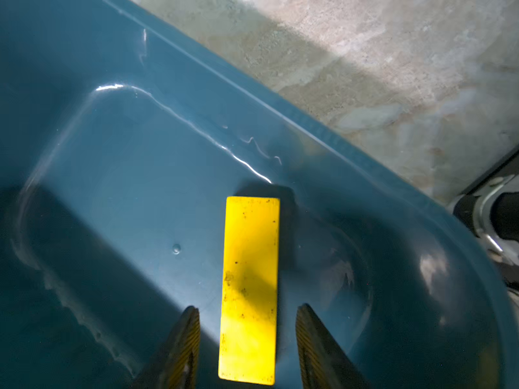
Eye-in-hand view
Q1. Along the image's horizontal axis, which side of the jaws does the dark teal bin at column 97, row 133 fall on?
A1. left

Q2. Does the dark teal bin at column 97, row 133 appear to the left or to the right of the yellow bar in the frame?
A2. left

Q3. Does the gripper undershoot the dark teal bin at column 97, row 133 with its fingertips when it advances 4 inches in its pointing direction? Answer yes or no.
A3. no

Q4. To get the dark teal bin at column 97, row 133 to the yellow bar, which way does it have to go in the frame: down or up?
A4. down

